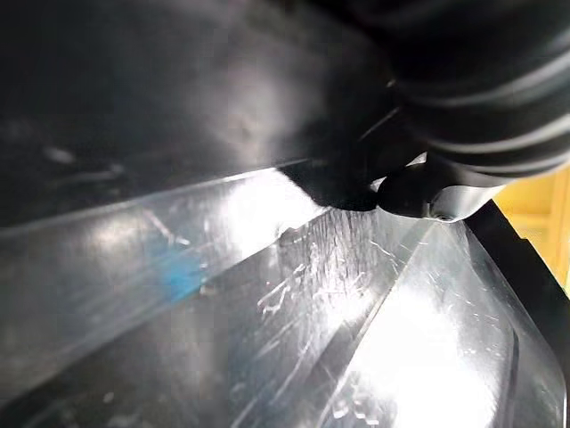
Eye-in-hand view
In this picture, how far from the camera is the spot at (482, 133)? (in millimetres)
=> 66 mm
how far away is the spot at (292, 305) from the spot at (409, 168)
(in millimetres)
=> 100 mm
Tell which is farther away: the spot at (291, 152) or the spot at (199, 135).
=> the spot at (291, 152)
